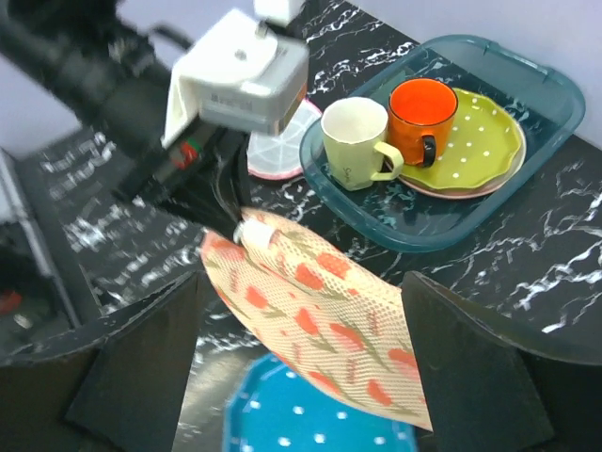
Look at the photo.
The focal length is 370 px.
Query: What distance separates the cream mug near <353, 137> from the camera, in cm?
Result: 44.9 cm
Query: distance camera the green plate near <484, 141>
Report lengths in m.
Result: 0.535 m
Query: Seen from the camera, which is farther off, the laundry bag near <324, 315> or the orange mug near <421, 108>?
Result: the orange mug
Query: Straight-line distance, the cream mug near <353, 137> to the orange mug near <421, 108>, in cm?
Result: 10.9 cm
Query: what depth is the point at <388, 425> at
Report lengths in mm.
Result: 382 mm
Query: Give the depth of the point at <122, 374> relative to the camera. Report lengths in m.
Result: 0.084 m
